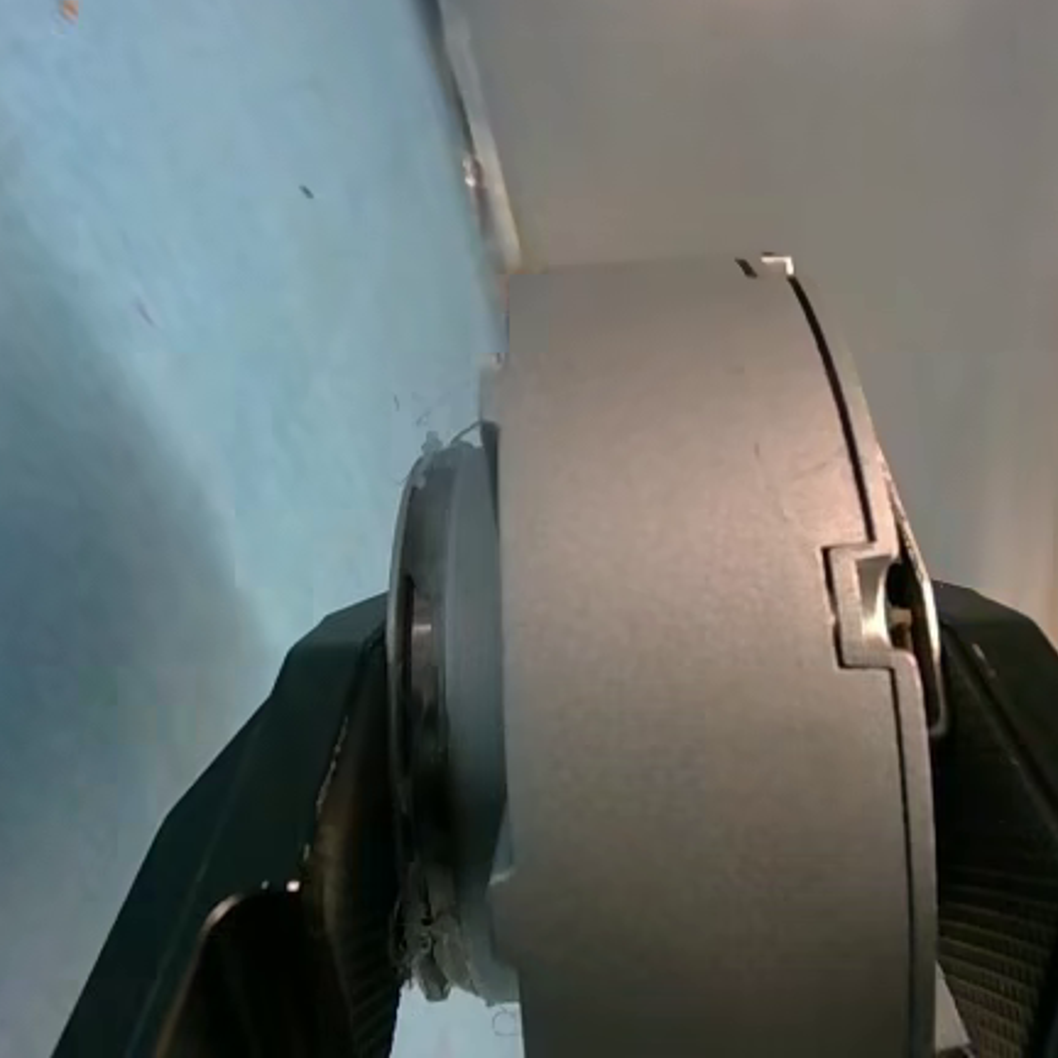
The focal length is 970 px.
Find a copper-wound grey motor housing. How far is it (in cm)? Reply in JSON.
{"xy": [664, 713], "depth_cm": 6.6}
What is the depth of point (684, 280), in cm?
9.0
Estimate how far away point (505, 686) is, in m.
0.067
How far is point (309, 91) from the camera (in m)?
0.294
